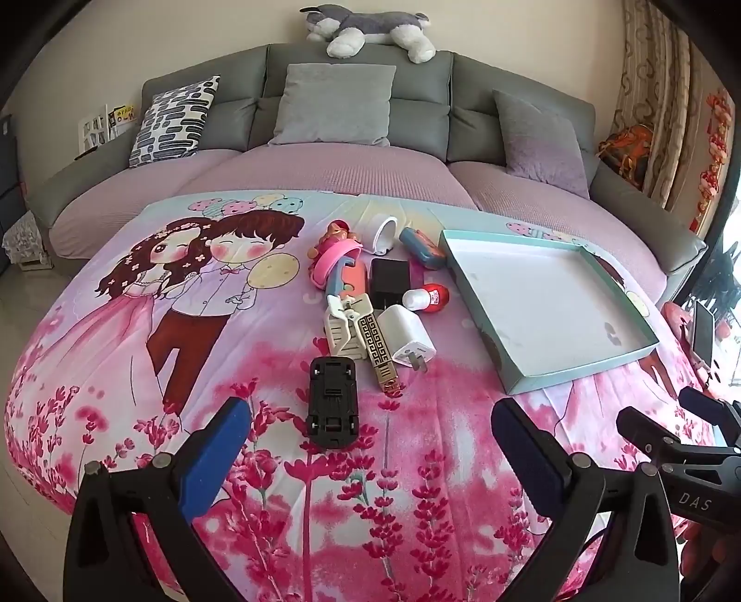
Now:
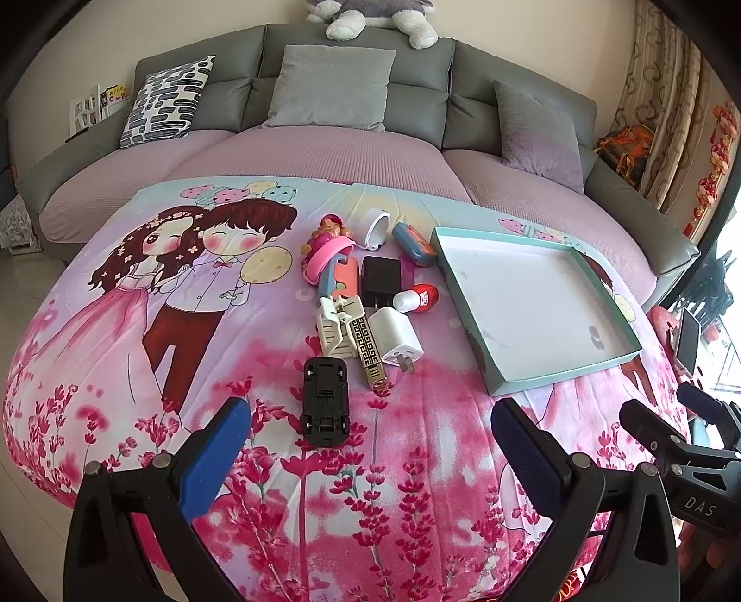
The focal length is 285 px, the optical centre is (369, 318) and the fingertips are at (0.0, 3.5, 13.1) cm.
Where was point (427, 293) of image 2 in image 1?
[437, 292]
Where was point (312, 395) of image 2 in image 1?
[319, 394]
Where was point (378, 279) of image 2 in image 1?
[386, 280]
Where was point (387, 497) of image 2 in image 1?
[401, 504]
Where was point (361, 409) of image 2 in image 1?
[371, 411]
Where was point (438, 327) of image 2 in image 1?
[450, 327]
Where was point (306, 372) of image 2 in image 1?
[313, 371]
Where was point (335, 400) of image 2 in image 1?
[343, 400]
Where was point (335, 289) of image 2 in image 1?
[343, 290]
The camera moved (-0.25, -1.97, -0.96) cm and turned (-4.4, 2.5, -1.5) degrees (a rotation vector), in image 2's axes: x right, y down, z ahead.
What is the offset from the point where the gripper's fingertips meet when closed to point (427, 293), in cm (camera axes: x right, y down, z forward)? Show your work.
Match in image 1: (437, 292)
Lens distortion: small
Corrected for the turn = (437, 292) rotated by (4.4, -2.5, 1.5) degrees = (426, 272)
Disparity in y = 272 - 293 = -21 px
Pixels from centre = 272 - 318 = -46 px
Depth = (focal length * move down - pixels from centre * move ahead) / disparity = (285 * (-1.97) - (-46) * (-0.96)) / (-21) = (-561.45 - 44.16) / (-21) = -605.61 / (-21) = 28.8 cm
Right of the camera ≈ 6.0 cm
Down from the camera ≈ -2.6 cm
From the fingertips = (right, down, depth) - fingertips = (6.0, -2.6, 28.8) - (0.0, 3.5, 13.1) = (6.0, -6.1, 15.7) cm
Between the fingers? no
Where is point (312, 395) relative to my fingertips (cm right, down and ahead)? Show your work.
Match in image 1: (319, 394)
Lens distortion: small
Corrected for the turn = (319, 394) rotated by (4.4, -2.5, 1.5) degrees = (305, 370)
Disparity in y = 370 - 395 = -25 px
Pixels from centre = 370 - 318 = 52 px
Depth = (focal length * move down - pixels from centre * move ahead) / disparity = (285 * (-1.97) - 52 * (-0.96)) / (-25) = (-561.45 - (-49.92)) / (-25) = -511.53 / (-25) = 20.5 cm
Right of the camera ≈ -4.2 cm
Down from the camera ≈ 5.7 cm
From the fingertips = (right, down, depth) - fingertips = (-4.2, 5.7, 20.5) - (0.0, 3.5, 13.1) = (-4.2, 2.2, 7.4) cm
Between the fingers? no
